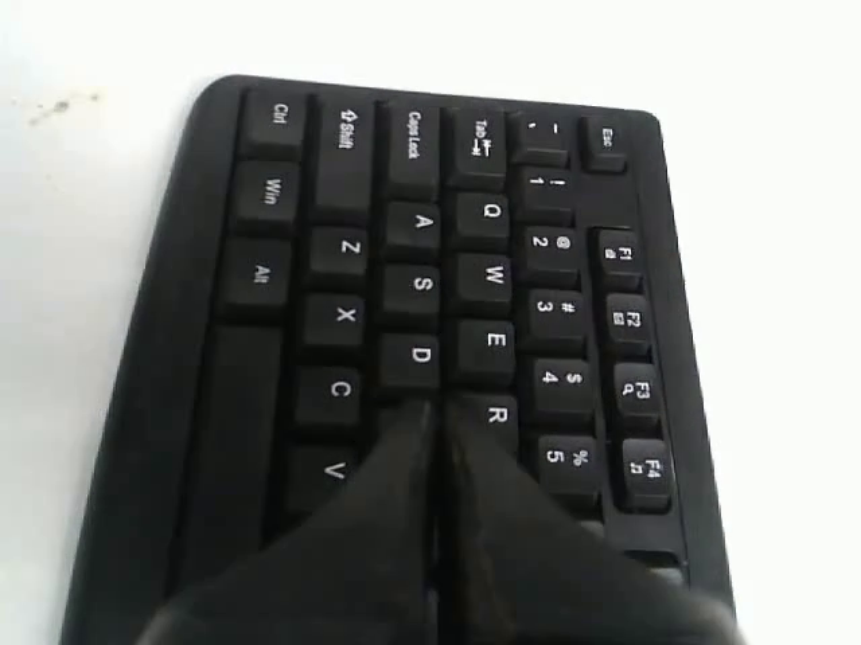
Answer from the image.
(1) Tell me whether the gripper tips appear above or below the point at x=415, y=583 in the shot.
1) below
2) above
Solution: 2) above
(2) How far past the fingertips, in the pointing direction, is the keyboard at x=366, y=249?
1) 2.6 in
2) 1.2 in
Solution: 1) 2.6 in
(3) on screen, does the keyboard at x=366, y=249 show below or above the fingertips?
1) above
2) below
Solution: 1) above
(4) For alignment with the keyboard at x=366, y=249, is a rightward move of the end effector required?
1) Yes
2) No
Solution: 2) No
